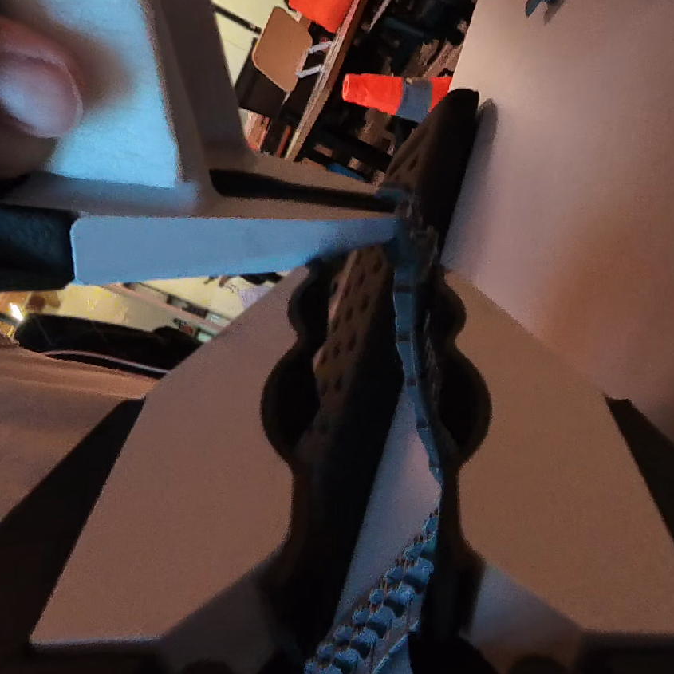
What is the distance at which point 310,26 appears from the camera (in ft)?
10.210

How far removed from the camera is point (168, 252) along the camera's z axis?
0.128 metres

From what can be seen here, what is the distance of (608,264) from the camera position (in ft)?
0.562

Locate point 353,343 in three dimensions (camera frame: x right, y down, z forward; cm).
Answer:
(0.9, 0.2, 31.7)

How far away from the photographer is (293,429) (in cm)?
10.6

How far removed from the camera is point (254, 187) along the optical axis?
154 millimetres

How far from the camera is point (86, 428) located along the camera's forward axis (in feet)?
1.232

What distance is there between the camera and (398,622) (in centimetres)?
19.3

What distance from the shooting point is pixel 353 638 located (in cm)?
21.5

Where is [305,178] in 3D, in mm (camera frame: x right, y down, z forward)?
(-7, -39, 155)

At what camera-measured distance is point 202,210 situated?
0.129 meters

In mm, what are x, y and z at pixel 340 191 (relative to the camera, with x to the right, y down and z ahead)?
(1, -34, 148)
